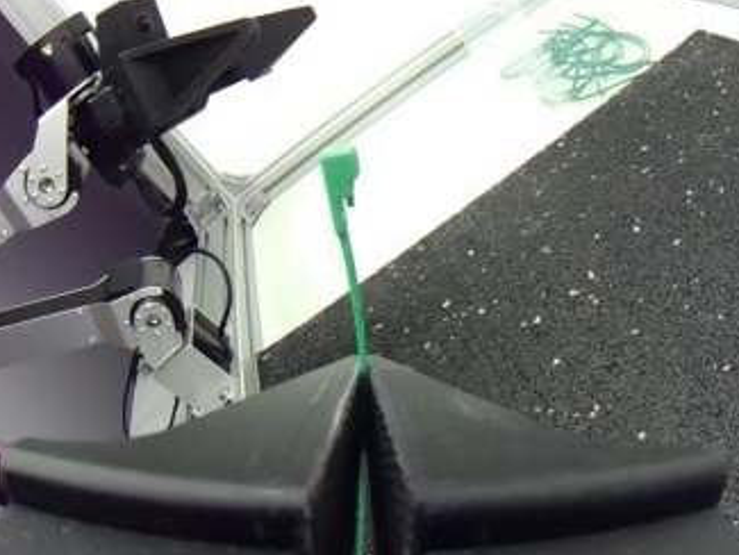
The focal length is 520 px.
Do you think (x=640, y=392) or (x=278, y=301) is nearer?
(x=640, y=392)

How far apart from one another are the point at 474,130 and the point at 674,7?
0.316 meters

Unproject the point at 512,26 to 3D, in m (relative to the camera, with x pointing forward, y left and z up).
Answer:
(0.441, -0.139, 0.239)

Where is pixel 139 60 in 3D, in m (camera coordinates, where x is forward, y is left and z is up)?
(0.281, 0.145, 0.133)

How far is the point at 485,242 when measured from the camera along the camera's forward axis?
432 millimetres

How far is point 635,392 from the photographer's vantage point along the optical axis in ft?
0.888

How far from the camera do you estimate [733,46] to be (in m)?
0.380

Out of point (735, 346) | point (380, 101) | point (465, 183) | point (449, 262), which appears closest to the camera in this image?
point (735, 346)

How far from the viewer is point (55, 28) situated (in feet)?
0.986

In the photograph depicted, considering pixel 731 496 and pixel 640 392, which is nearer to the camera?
pixel 731 496

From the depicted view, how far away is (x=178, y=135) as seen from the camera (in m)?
0.735

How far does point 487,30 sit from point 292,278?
37.3cm

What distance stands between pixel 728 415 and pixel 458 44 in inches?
26.76

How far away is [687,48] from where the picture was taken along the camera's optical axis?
42.2 cm

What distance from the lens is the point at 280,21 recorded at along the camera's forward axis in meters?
0.286

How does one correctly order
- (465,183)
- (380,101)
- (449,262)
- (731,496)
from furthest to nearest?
(380,101)
(465,183)
(449,262)
(731,496)

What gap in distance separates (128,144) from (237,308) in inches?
10.76

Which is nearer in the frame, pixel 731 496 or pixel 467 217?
pixel 731 496

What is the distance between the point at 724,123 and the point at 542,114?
217mm

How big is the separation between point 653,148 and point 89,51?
454 mm

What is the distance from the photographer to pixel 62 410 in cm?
130.3

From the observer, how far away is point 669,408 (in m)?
0.251

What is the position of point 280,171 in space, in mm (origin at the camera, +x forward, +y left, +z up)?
(793, 140, 165)
